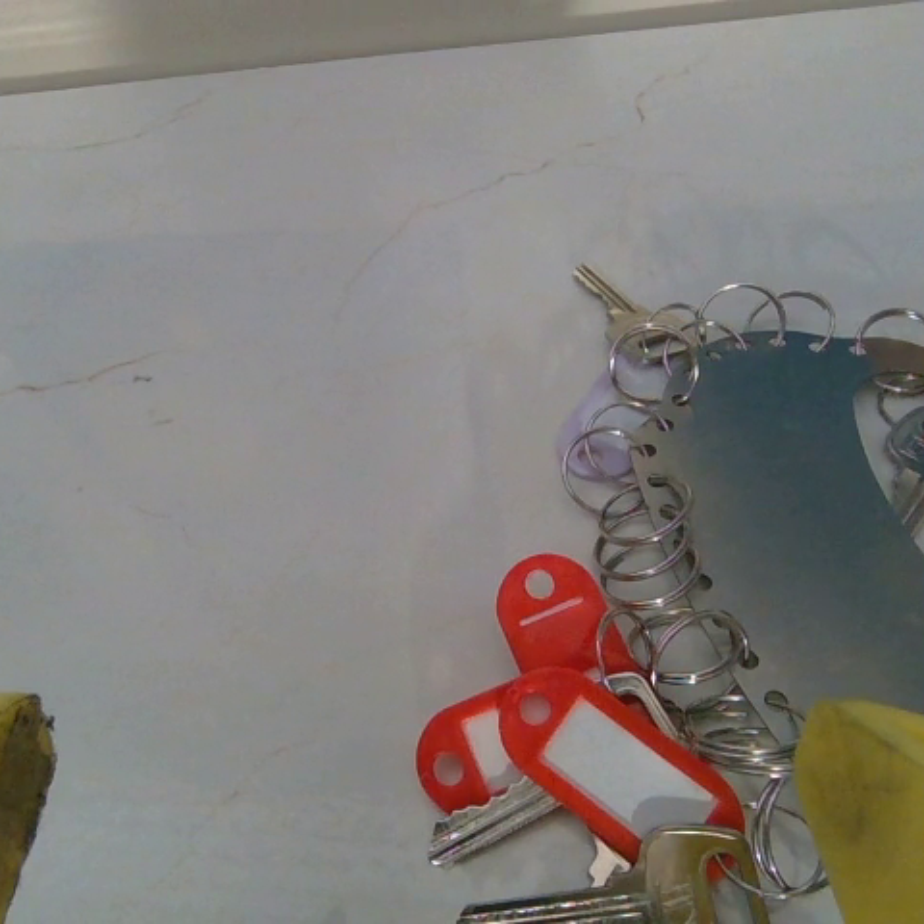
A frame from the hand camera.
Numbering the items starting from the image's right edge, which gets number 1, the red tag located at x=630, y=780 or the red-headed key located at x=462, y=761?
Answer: the red tag
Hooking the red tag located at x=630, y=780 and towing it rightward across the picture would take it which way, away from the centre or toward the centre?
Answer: away from the centre
